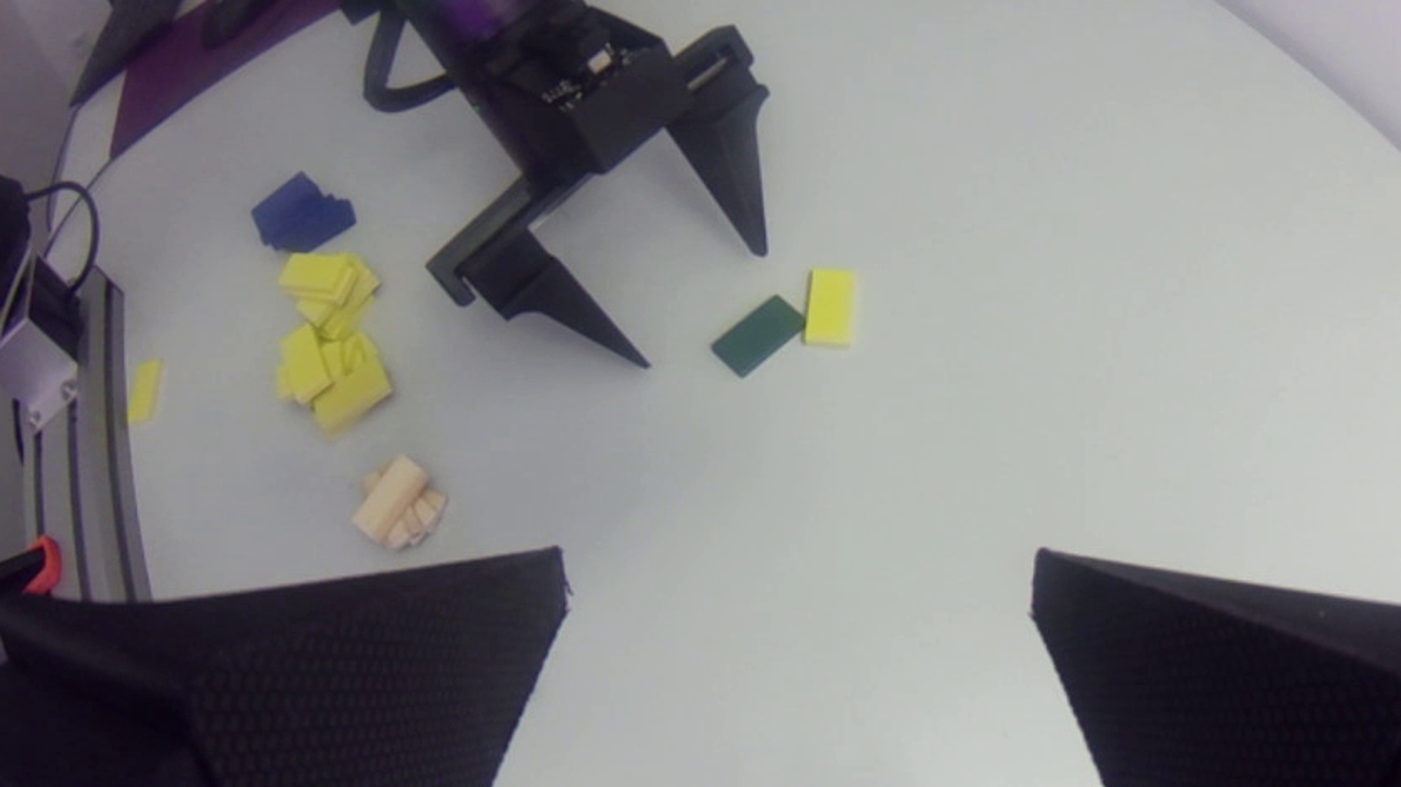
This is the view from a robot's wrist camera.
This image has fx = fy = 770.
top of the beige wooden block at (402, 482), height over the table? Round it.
Measured up from the table, the highest point of the beige wooden block at (402, 482) is at 2cm.
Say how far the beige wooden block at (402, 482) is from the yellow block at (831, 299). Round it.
distance from the beige wooden block at (402, 482) to the yellow block at (831, 299) is roughly 22cm
